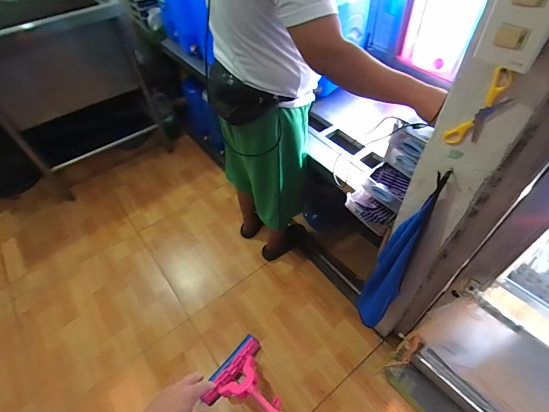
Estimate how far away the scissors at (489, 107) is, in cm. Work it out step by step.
Edges: (513, 71), (454, 145)
Actual size across the view ≈ 15.4 cm
Size in the image = √((513 - 454)² + (145 - 71)²) = 95 px
Focal length ≈ 310 px
Depth = focal length · actual size / size in the image = 310 · 15.4 / 95 = 50.3 cm
